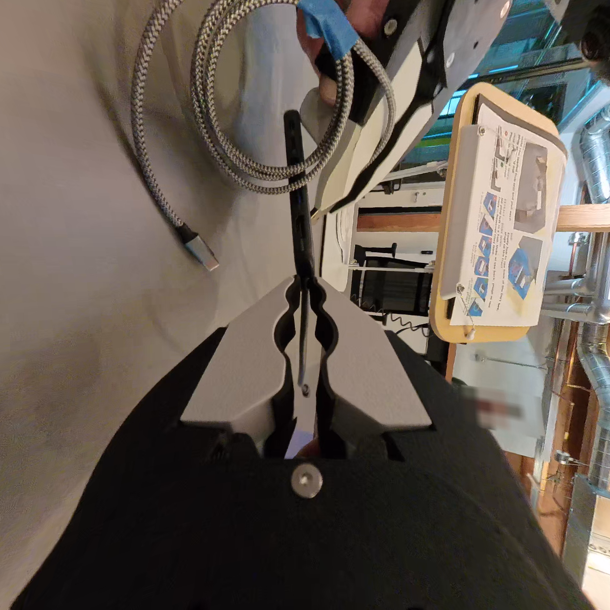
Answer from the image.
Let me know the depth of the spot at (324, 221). 13.9 inches
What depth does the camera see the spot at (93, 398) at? 4.2 inches
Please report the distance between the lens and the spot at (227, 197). 6.6 inches
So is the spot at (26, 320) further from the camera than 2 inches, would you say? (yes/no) Yes
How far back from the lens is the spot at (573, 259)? 120.0 inches
